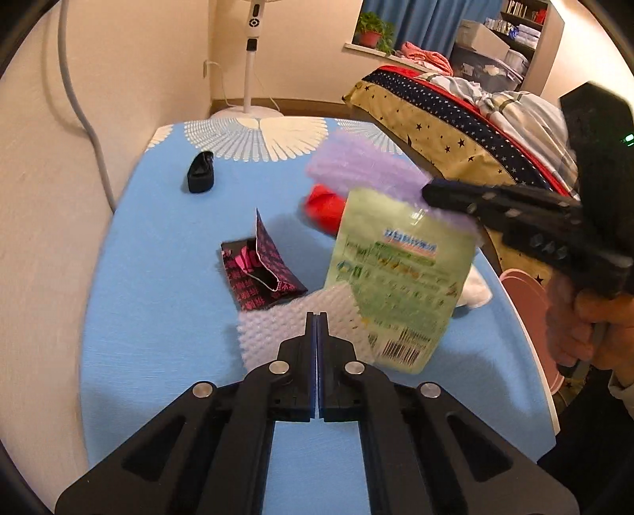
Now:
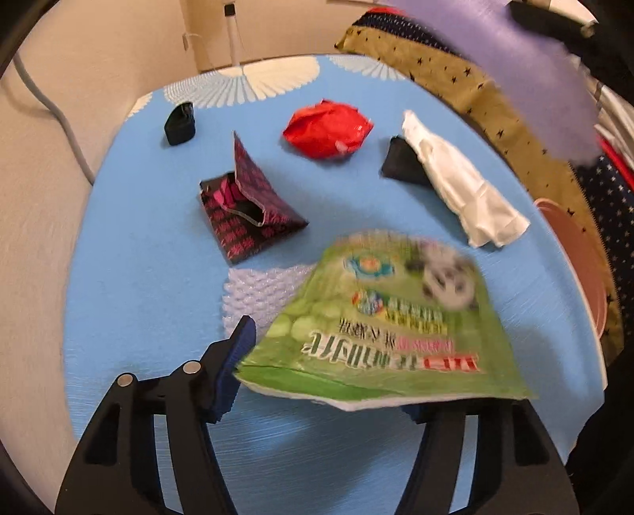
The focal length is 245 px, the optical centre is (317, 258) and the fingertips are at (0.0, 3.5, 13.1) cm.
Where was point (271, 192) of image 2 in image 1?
[284, 262]
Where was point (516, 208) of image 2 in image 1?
[485, 280]
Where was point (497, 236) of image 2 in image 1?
[468, 301]
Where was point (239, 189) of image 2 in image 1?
[258, 259]
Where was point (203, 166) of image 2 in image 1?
[221, 221]
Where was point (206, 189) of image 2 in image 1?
[228, 252]
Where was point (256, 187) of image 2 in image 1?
[274, 259]
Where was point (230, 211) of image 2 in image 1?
[249, 275]
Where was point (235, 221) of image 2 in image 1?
[249, 282]
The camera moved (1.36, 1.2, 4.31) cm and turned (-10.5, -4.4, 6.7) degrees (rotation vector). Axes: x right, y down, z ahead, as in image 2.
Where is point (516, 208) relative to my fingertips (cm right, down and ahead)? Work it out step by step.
Same point in image 1: (485, 280)
Lens distortion: too large to triangulate
Depth by eye ≈ 18.8 cm
Right of the camera ≈ 20.7 cm
Down from the camera ≈ -5.3 cm
From the fingertips = (right, down, depth) − fingertips = (20.7, -5.3, 18.8) − (0.0, 3.5, 13.1) = (20.7, -8.8, 5.7) cm
Is that point where the fingertips would close? no
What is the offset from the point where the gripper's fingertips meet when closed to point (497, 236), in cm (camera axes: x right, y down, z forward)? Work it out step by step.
Same point in image 1: (468, 301)
Lens distortion: too large to triangulate
Depth by eye ≈ 15.8 cm
Right of the camera ≈ 14.6 cm
Down from the camera ≈ -1.8 cm
From the fingertips = (right, down, depth) − fingertips = (14.6, -1.8, 15.8) − (0.0, 3.5, 13.1) = (14.6, -5.3, 2.7) cm
Is that point where the fingertips would close? no
